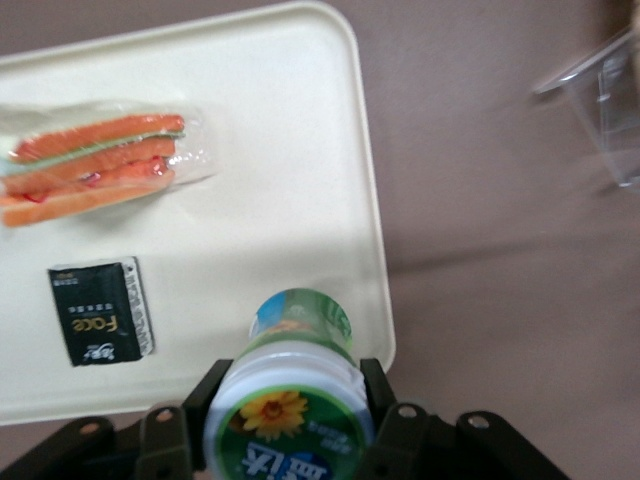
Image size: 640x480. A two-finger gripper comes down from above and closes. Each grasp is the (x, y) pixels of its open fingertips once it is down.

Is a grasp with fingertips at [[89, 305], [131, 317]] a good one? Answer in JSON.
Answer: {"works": false, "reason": "too_narrow"}

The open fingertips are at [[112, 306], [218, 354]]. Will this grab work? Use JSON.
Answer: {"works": false, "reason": "finger_hits_object"}

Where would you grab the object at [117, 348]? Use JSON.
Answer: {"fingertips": [[55, 265], [145, 260]]}

